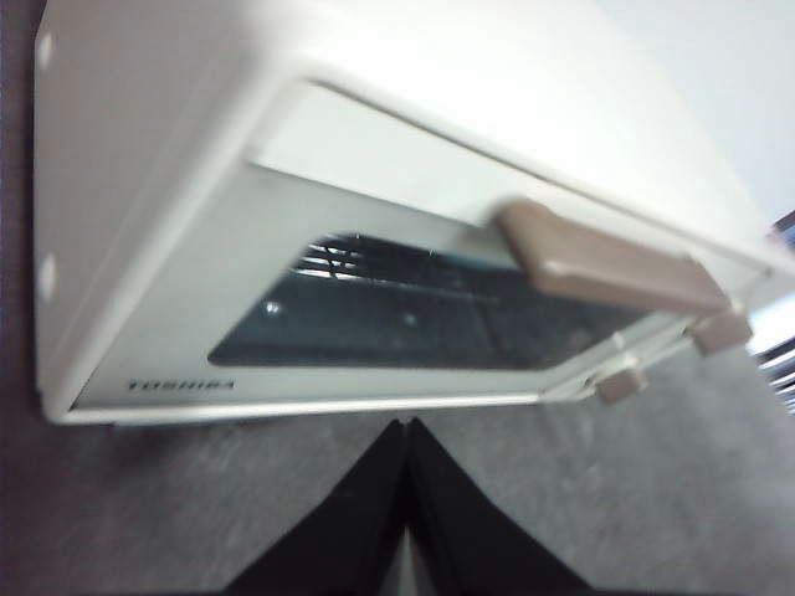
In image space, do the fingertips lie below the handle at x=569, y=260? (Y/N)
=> Y.
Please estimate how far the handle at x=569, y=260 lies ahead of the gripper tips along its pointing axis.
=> Roughly 4 cm.
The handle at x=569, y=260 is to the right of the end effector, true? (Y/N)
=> Y.
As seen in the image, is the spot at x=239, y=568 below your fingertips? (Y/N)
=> Y.
